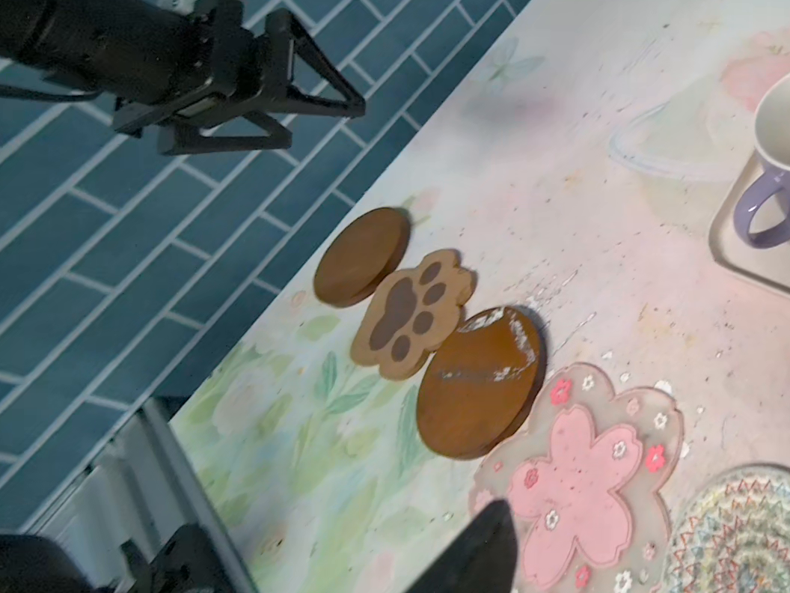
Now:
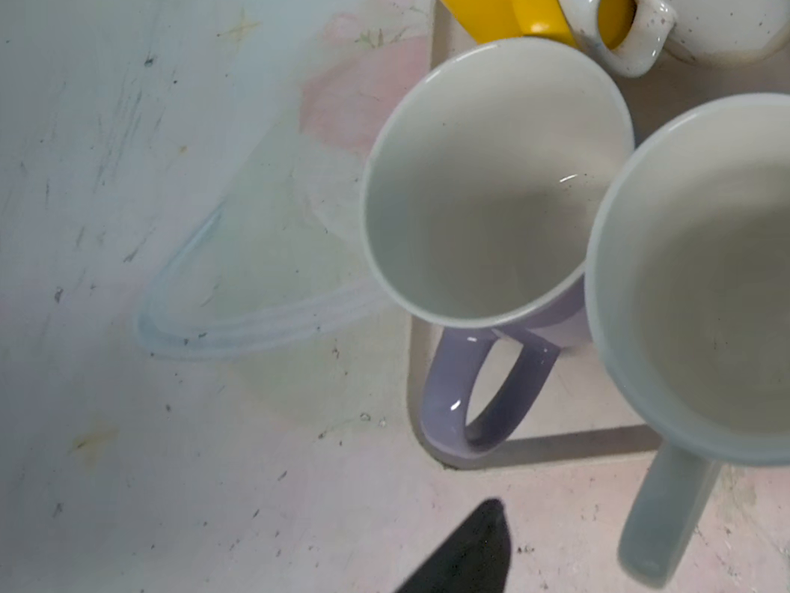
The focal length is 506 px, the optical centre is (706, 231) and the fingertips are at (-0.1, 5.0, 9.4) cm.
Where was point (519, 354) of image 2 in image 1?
[783, 219]
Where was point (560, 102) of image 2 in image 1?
out of view
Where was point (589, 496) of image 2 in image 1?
[774, 320]
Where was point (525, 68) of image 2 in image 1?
out of view
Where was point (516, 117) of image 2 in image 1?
out of view
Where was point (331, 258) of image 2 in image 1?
[704, 148]
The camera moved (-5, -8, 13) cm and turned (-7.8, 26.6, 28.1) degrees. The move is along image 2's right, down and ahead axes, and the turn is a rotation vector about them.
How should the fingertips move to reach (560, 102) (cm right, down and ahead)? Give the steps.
Same point in image 1: out of view, so can't triangulate
Estimated depth ≈ 18.7 cm
Right of the camera ≈ -5.4 cm
Down from the camera ≈ -4.5 cm
Offset = (right, down, depth) − fingertips = (-5.4, -4.5, 18.7) − (-0.1, 5.0, 9.4) = (-5.3, -9.5, 9.3) cm
Between the fingers? no
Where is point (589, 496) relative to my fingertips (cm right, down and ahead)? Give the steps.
Same point in image 1: (774, 320)
Lens distortion: small
With the camera's turn undone = (774, 320) rotated by (7.8, -26.6, -28.1) degrees = (561, 269)
Parallax in y = 269 − 496 = -227 px
Pixels from centre = 269 − 231 = 38 px
Depth = (focal length × move down − pixels from centre × move ahead) ÷ parallax = (506 × (-8) − 38 × 13) ÷ (-227) = (-4048 − 494) ÷ (-227) = -4542 ÷ (-227) = 20.0 cm
Right of the camera ≈ -4.6 cm
Down from the camera ≈ 9.8 cm
Offset = (right, down, depth) − fingertips = (-4.6, 9.8, 20.0) − (-0.1, 5.0, 9.4) = (-4.5, 4.8, 10.6) cm
Between the fingers? no
